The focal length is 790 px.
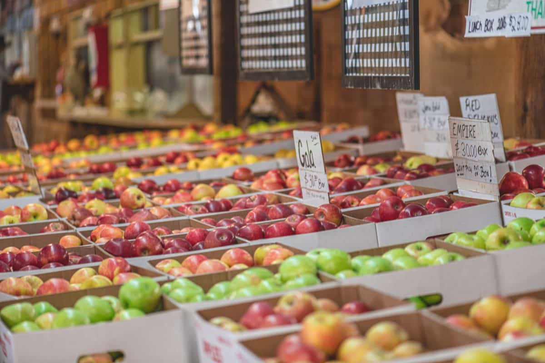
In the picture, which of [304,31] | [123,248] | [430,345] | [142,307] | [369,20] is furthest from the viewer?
[304,31]

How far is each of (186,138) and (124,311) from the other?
522cm

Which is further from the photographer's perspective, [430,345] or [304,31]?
[304,31]

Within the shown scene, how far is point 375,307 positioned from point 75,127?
39.1 feet

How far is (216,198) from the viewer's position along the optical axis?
417cm

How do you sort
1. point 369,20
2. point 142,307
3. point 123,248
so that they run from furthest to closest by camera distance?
point 369,20, point 123,248, point 142,307

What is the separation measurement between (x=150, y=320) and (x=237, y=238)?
95 centimetres

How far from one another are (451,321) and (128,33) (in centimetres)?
1029

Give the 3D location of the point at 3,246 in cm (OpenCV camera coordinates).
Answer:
(-114, 28, 334)

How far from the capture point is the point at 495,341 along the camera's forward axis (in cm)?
173

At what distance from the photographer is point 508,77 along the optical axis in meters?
5.31

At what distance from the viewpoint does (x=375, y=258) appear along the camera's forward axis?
2.33 m

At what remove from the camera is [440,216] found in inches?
123

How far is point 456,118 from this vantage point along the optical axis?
3418 millimetres

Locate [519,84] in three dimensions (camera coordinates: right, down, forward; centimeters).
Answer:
(163, -64, 519)

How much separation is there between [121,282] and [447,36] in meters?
4.15

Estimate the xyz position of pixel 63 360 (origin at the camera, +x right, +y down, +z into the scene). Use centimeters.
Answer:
(-54, 46, 203)

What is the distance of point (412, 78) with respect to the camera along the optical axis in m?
3.27

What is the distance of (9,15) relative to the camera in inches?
762

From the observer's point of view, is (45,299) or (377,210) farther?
(377,210)

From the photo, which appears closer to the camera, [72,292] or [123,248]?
[72,292]

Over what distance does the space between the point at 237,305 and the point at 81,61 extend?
12.1 metres

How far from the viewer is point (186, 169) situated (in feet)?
17.7
